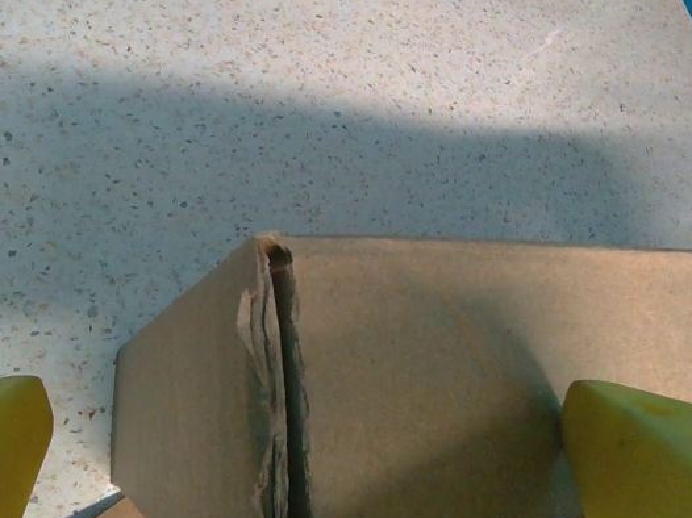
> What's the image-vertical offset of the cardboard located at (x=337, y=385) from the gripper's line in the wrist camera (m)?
Up 0.016 metres
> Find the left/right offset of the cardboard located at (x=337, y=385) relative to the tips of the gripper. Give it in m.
Right 0.005 metres
